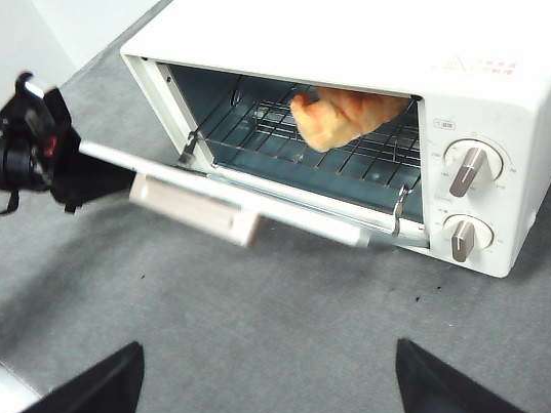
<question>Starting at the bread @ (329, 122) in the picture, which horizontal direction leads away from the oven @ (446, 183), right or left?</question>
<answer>Left.</answer>
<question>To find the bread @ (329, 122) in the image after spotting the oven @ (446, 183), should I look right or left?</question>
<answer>Left.</answer>
